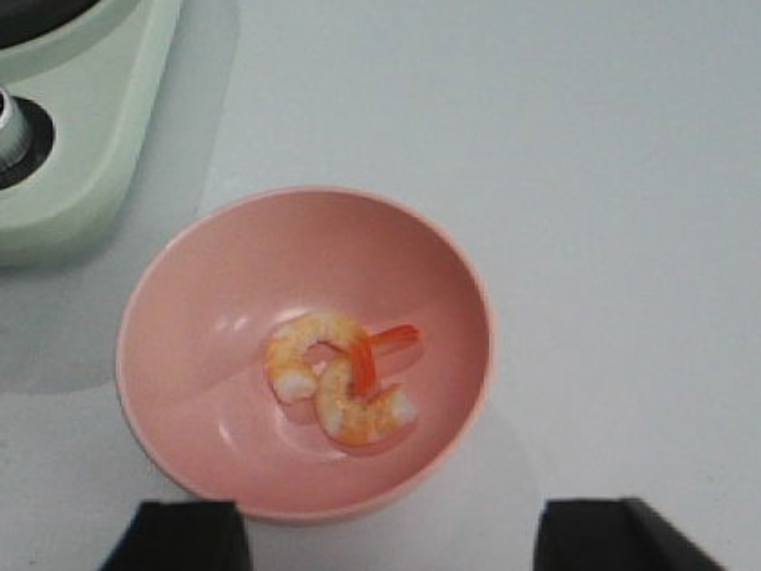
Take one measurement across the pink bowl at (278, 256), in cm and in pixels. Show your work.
Actual size: about 13.4 cm
Opposite edges: (118, 354), (490, 354)
Size in pixels = 490 - 118 = 372 px
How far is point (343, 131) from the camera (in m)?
0.443
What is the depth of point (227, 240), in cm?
35.4
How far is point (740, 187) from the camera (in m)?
0.420
